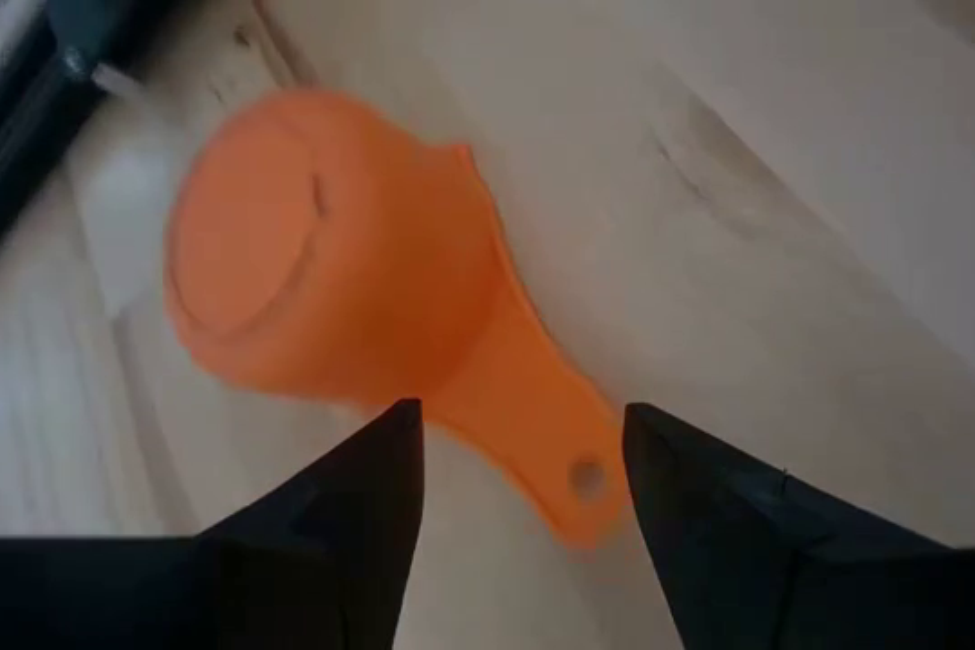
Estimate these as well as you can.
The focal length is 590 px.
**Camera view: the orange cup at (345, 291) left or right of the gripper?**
Left, I think.

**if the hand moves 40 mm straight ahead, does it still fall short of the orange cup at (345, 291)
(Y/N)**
N.

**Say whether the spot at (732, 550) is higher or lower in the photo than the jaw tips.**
The spot at (732, 550) is lower in the photo.

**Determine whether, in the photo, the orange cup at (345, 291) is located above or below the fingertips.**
The orange cup at (345, 291) appears above the fingertips in the photo.

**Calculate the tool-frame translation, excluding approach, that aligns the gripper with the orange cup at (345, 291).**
It's 38 mm left and 22 mm up.

